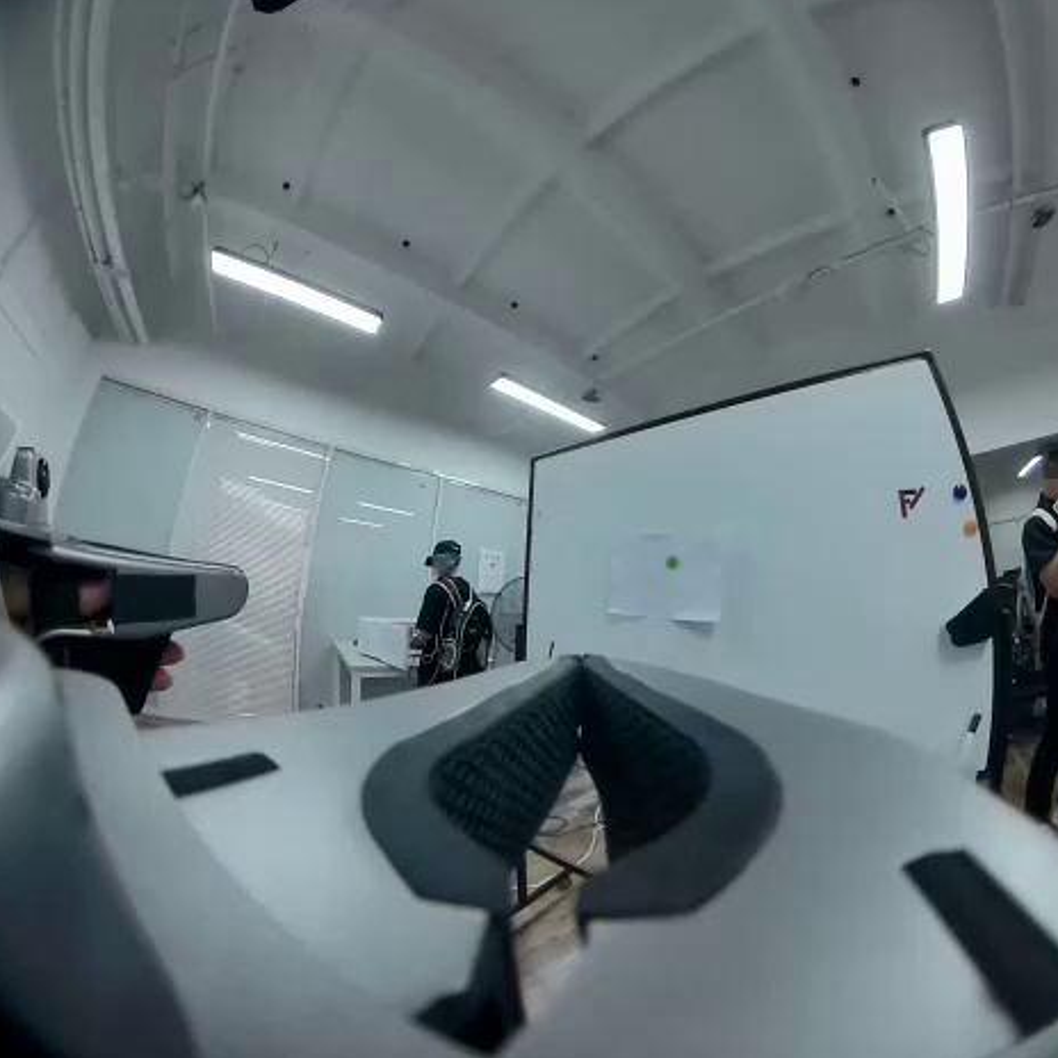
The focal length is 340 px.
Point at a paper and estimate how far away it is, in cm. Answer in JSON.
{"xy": [662, 575], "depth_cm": 85.5}
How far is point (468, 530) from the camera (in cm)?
389.2
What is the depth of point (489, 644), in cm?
220.3
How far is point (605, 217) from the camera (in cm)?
222.6
